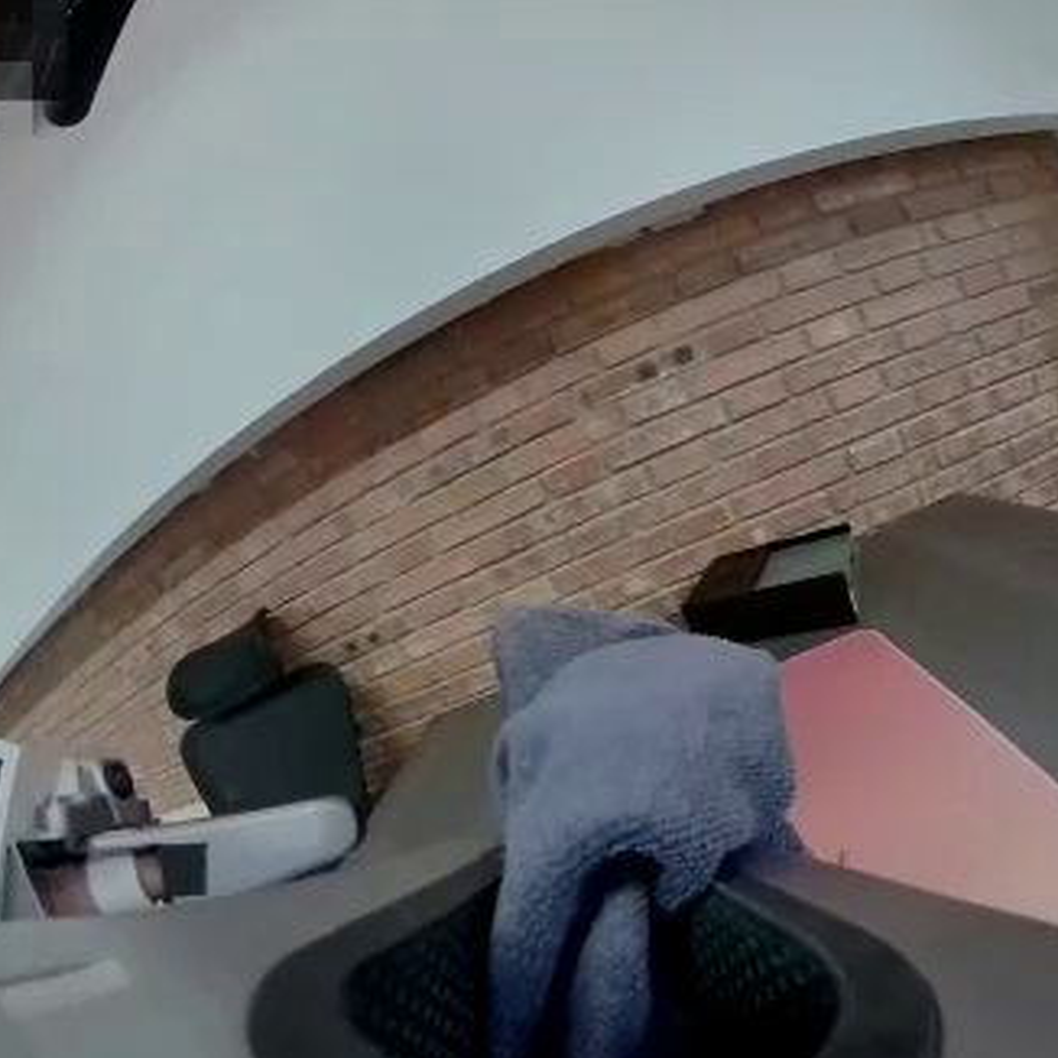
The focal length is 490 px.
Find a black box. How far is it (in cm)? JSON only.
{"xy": [793, 585], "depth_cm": 65.1}
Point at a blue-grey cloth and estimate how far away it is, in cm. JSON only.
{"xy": [644, 751], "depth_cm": 8.5}
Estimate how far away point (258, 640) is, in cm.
87.0
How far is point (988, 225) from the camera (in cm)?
70.2
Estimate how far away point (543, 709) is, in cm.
10.0
